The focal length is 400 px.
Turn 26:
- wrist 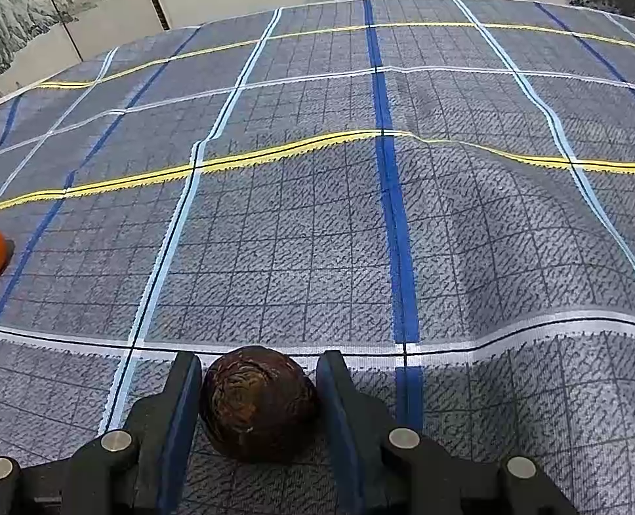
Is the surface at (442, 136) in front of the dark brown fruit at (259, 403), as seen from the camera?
nope
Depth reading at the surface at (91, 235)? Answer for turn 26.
20cm
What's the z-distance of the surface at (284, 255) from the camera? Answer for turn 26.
16cm
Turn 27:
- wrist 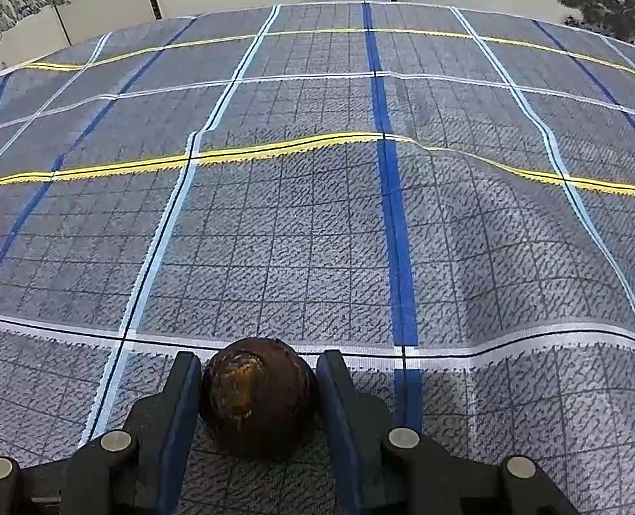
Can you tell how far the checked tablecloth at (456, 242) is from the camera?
15cm
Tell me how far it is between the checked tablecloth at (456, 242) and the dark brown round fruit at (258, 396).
10cm
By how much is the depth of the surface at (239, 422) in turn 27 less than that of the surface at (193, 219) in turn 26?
9cm
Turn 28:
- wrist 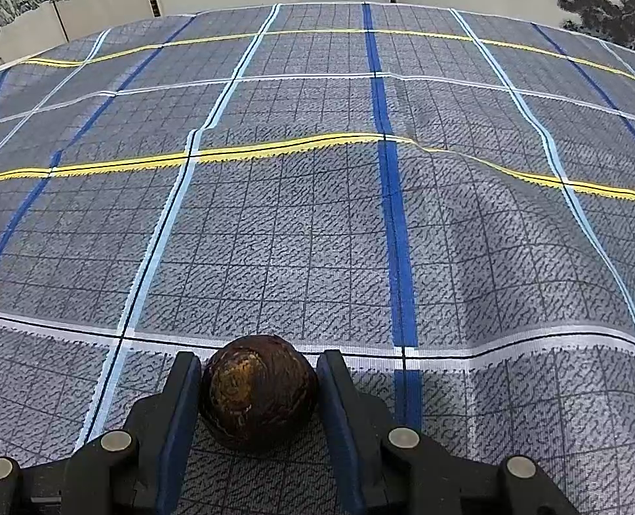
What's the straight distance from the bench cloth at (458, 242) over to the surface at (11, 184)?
27cm
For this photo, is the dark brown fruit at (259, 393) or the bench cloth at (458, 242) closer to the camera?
the dark brown fruit
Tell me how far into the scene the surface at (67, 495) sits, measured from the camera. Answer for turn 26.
5cm
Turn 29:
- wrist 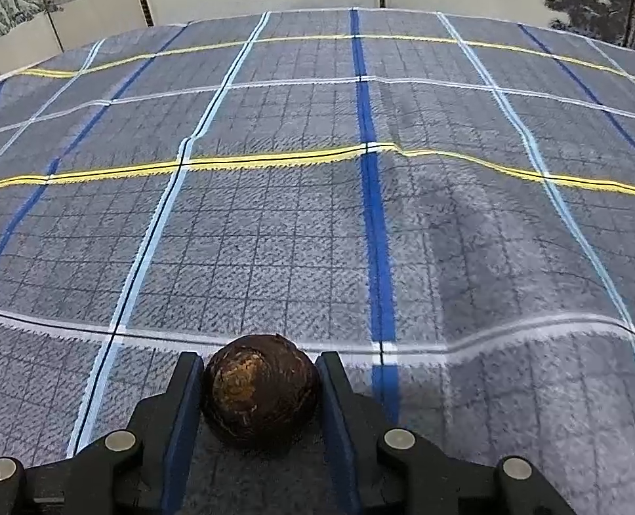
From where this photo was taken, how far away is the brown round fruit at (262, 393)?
10cm
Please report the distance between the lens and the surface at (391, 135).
22cm
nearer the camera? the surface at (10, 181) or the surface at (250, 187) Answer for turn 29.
the surface at (250, 187)
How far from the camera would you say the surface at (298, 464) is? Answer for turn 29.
11cm
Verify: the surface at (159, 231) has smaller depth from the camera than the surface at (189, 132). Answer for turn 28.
yep
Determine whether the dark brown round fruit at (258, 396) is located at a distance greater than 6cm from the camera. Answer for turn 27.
yep
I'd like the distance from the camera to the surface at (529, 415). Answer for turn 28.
10cm
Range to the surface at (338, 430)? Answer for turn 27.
9cm
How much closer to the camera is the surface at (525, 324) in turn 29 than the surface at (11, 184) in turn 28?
10cm
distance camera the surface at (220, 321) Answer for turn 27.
14cm
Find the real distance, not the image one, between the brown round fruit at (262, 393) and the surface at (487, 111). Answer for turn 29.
23cm
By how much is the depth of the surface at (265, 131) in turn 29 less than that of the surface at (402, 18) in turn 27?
12cm
